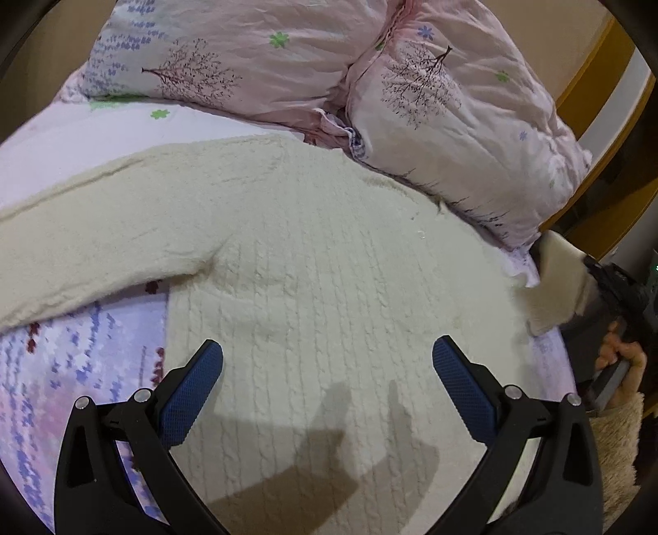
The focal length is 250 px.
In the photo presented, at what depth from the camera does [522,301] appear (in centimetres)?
34.2

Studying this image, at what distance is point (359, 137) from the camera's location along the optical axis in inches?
12.74

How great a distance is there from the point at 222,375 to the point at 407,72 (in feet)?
1.247

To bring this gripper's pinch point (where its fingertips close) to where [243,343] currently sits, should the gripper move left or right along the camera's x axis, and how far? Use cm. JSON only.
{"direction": "left", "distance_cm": 4.5}

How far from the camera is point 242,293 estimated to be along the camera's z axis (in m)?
0.142

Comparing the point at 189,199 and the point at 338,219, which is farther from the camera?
the point at 338,219

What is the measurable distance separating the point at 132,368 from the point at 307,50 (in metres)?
0.346

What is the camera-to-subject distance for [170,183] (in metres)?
0.163

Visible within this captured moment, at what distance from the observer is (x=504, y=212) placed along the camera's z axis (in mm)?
388

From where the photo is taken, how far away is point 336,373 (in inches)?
5.50

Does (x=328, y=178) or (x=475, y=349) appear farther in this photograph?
(x=328, y=178)

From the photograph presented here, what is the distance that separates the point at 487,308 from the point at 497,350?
0.060 metres

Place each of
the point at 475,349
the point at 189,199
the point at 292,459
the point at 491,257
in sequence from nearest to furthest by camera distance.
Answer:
the point at 292,459 → the point at 189,199 → the point at 475,349 → the point at 491,257

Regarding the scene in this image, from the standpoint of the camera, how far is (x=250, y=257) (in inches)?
6.03

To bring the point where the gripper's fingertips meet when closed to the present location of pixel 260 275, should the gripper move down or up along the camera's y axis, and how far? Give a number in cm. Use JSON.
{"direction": "up", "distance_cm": 3.0}

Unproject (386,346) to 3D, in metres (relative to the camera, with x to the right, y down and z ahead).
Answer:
(0.041, 0.055, 0.167)

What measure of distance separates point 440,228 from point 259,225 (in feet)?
0.857

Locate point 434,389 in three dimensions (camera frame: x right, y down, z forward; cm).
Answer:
(7.9, 9.1, 16.1)

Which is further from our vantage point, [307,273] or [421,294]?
[421,294]

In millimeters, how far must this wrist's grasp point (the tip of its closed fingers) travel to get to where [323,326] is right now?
24

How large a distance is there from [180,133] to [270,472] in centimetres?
29.6

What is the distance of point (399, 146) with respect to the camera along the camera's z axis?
31.6 cm

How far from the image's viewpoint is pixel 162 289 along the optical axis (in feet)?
0.412

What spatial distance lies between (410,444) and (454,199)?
1.257 ft

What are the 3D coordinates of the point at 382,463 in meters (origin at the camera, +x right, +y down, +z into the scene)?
(0.032, 0.115, 0.114)

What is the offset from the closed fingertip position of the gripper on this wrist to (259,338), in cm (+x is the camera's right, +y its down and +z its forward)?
(-3.7, 0.4, 0.1)

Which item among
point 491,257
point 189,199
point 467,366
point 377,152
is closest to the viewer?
point 467,366
